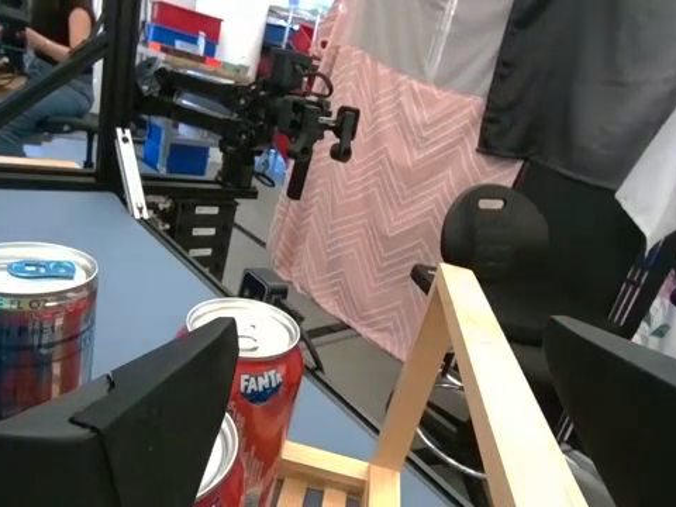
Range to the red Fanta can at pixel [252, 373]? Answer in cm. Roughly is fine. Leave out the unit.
21
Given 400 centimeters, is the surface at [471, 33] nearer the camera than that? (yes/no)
Yes
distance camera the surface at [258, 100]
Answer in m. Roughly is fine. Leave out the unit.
0.83
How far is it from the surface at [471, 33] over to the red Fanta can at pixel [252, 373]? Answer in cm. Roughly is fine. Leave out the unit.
183
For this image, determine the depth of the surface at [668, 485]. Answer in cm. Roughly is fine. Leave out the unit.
7
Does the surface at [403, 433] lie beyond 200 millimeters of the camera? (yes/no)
Yes
